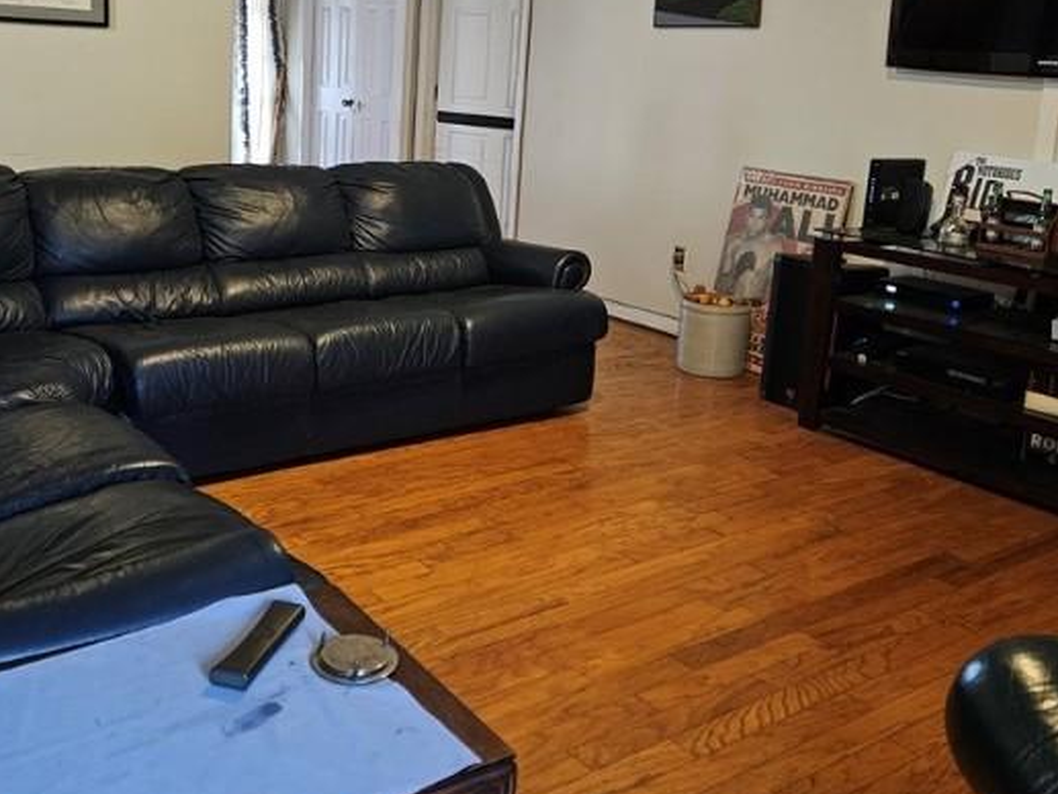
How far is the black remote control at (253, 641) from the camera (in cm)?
143.3
